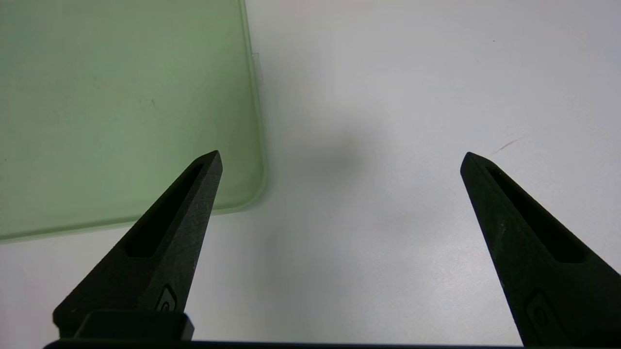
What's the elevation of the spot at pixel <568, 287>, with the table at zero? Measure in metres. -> 0.203 metres
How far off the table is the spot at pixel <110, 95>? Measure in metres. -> 0.000 metres
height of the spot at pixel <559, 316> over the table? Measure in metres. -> 0.201 metres
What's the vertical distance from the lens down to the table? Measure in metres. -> 0.276 metres
